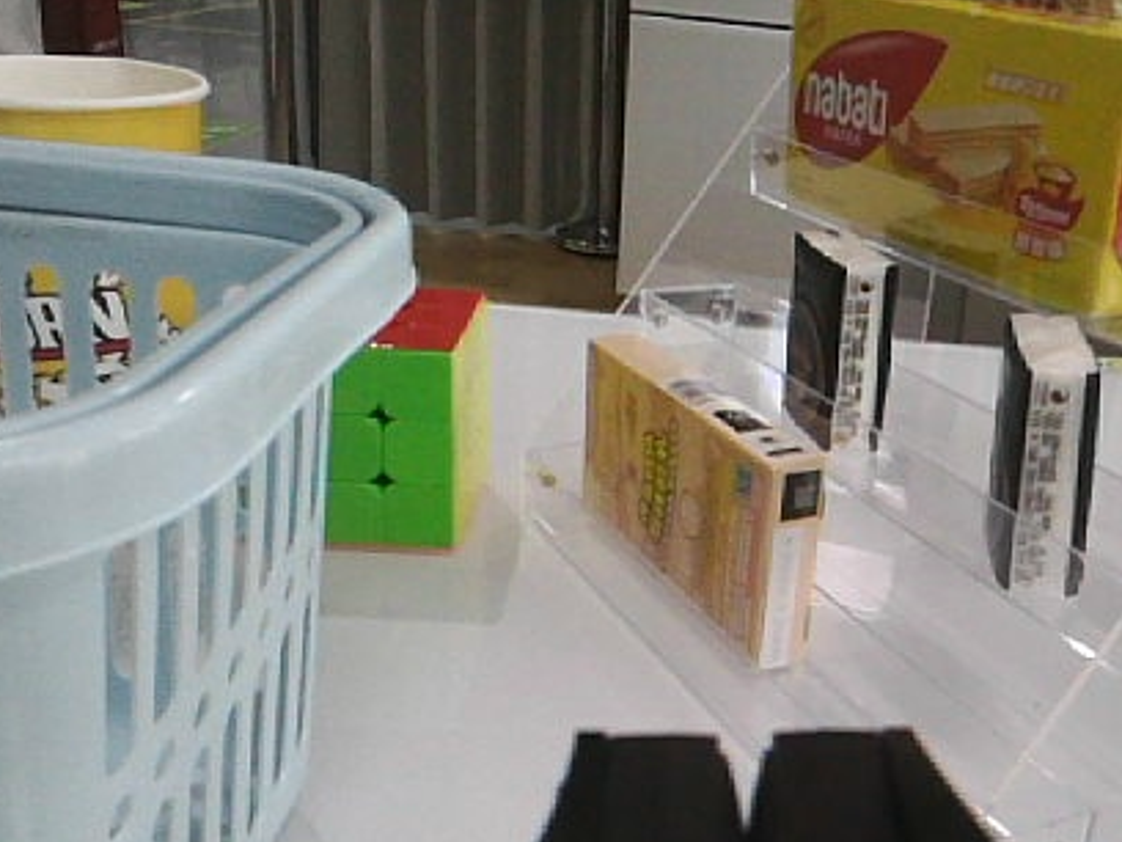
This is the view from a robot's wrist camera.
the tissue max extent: 8cm.
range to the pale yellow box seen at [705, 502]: 51cm.
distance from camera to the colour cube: 55cm.
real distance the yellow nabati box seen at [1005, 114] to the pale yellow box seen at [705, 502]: 18cm.
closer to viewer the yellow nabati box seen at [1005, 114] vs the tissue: The tissue.
